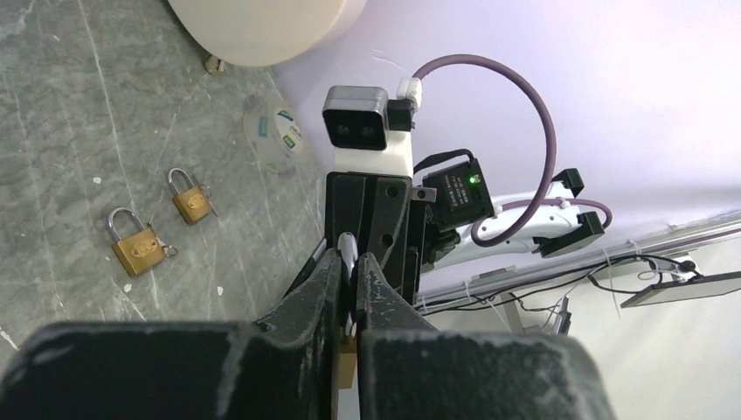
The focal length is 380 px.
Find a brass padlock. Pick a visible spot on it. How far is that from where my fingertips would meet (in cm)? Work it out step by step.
Where the fingertips would meet: pixel (354, 256), depth ≈ 14.9 cm
Brass padlock: pixel (194, 205), depth ≈ 39.8 cm
Forward = object depth - fingertip depth = 39.8 - 14.9 = 24.9 cm
Right of the fingertips ≈ -17.9 cm
Down from the fingertips ≈ -2.5 cm
Straight-line distance = sqrt(forward^2 + right^2 + down^2) = sqrt(24.9^2 + (-17.9)^2 + (-2.5)^2) = 30.8 cm
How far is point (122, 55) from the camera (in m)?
0.388
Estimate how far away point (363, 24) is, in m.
0.728
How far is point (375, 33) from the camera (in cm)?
73.1
